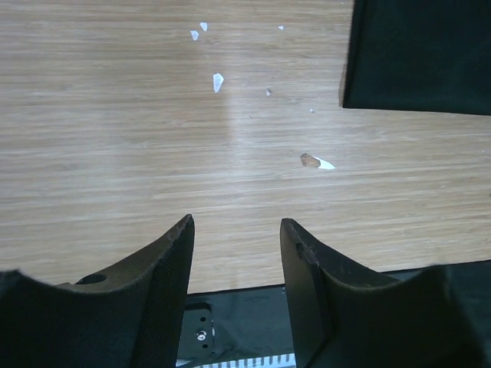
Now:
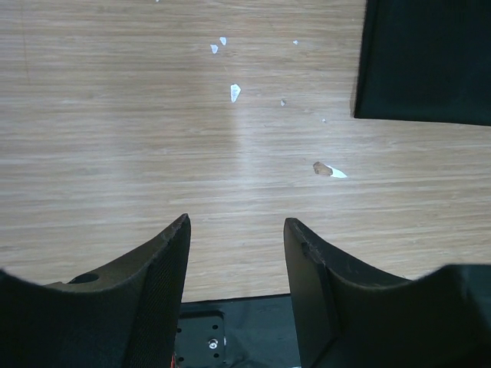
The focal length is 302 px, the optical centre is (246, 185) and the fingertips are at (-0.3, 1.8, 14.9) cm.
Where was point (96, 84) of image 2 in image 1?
[68, 74]
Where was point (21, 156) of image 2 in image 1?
out of view
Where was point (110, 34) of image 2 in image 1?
[80, 19]
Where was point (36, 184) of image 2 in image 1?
[10, 181]
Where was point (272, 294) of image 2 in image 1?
[260, 286]
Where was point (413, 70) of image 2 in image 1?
[405, 57]
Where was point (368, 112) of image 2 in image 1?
[357, 101]
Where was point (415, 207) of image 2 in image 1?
[404, 197]
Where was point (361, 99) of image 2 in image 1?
[350, 88]
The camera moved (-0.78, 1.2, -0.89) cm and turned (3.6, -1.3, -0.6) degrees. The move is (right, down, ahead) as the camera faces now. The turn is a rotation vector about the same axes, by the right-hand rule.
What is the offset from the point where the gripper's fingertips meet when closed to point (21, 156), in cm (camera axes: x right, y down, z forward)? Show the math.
In image 1: out of view, so can't triangulate
Depth by eye ≈ 27.0 cm
Right of the camera ≈ -20.4 cm
Down from the camera ≈ -2.7 cm
Offset = (right, down, depth) - fingertips = (-20.4, -2.7, 27.0) - (-0.3, 1.8, 14.9) = (-20.1, -4.5, 12.1) cm
Would the fingertips close on that exact spot? no
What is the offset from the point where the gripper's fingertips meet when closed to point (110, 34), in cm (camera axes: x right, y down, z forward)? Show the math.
In image 1: (80, 19)
Lens distortion: small
Corrected for the turn = (80, 19) rotated by (-3.6, 1.3, 0.6) degrees = (95, 43)
Shift in x = 95 - 110 = -15 px
Pixels from centre = 95 - 246 = -151 px
Depth = (focal length · move right - pixels from centre · move ahead) / shift = (302 · (-0.78) - (-151) · (-0.89)) / (-15) = (-235.56 - 134.39) / (-15) = -369.95 / (-15) = 24.7 cm
Right of the camera ≈ -11.3 cm
Down from the camera ≈ -12.6 cm
Offset = (right, down, depth) - fingertips = (-11.3, -12.6, 24.7) - (-0.3, 1.8, 14.9) = (-11.0, -14.4, 9.8) cm
Would the fingertips close on that exact spot? no
